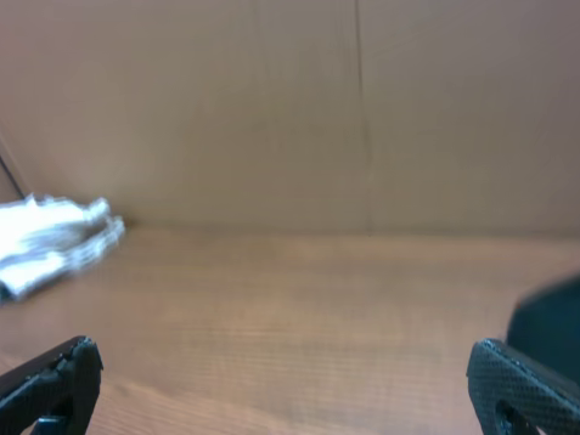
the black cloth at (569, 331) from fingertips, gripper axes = Right 29.0 centimetres; down 20.2 centimetres; forward 24.4 centimetres.
